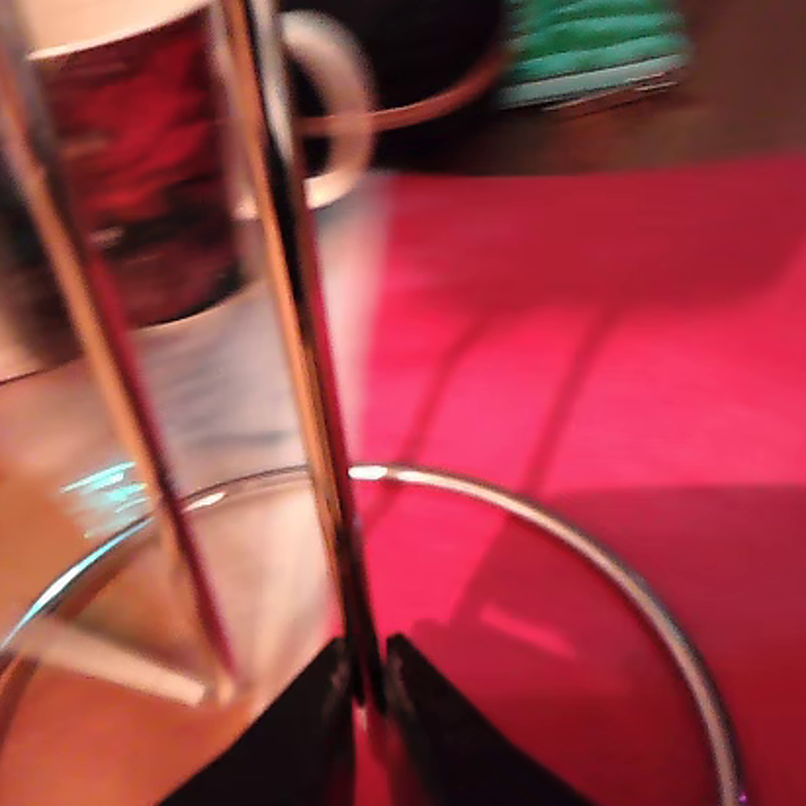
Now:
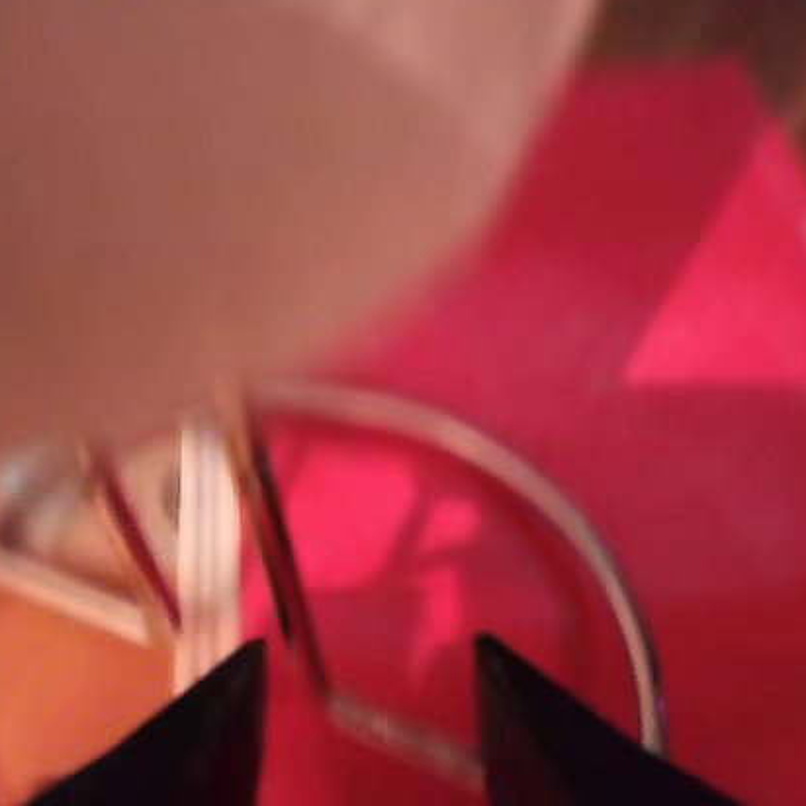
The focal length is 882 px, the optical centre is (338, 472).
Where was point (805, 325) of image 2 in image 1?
out of view
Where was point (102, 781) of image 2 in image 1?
on the gripper
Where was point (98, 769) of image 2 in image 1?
on the gripper
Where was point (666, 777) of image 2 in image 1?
on the gripper
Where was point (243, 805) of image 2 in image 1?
on the gripper
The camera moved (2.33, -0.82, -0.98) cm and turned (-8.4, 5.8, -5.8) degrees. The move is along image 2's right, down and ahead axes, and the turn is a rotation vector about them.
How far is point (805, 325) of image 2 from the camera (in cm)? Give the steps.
Match in image 1: out of view, so can't triangulate
Depth ≈ 21.5 cm
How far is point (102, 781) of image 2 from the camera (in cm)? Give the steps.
Match in image 1: it moves with the camera, so can't triangulate
Depth ≈ 9.1 cm
